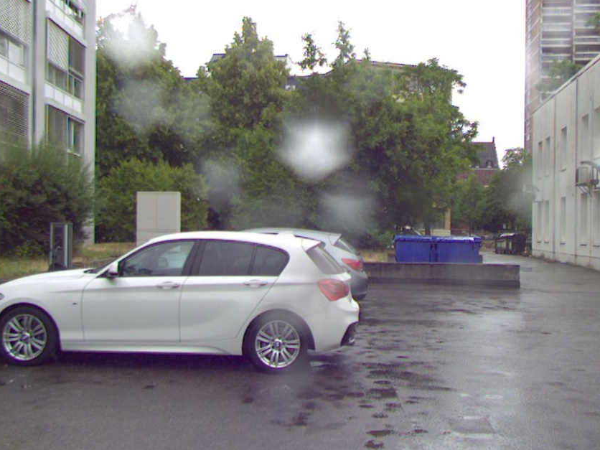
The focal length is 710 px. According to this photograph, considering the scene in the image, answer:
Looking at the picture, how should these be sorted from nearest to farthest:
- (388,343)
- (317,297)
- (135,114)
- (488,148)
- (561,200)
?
1. (317,297)
2. (388,343)
3. (561,200)
4. (135,114)
5. (488,148)

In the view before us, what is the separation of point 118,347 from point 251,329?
4.60 feet

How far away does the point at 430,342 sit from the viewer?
9.36 metres

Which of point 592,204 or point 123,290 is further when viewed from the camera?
point 592,204

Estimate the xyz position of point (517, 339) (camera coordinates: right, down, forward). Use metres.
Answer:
(3.06, 1.55, 9.96)

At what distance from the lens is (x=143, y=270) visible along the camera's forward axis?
7882mm

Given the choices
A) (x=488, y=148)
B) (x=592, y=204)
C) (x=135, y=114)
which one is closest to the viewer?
(x=592, y=204)

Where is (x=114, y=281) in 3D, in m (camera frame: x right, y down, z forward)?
(-1.96, 0.58, 7.56)

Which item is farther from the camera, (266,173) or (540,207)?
(540,207)

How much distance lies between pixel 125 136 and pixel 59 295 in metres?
32.5

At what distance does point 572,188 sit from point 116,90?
24.8 m

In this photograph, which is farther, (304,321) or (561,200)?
(561,200)

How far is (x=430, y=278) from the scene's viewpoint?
17.7m

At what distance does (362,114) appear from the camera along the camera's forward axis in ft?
87.6

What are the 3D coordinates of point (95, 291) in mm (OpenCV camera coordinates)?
(-2156, 674, 7544)

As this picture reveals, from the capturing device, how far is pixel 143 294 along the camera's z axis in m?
7.52

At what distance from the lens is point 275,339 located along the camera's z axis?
744cm

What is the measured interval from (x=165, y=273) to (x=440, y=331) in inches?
186

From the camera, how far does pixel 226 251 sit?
25.1 feet

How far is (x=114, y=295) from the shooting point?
296 inches

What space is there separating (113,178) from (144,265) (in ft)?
67.6

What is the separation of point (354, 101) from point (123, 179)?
9.37m

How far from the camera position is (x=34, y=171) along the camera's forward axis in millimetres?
13835
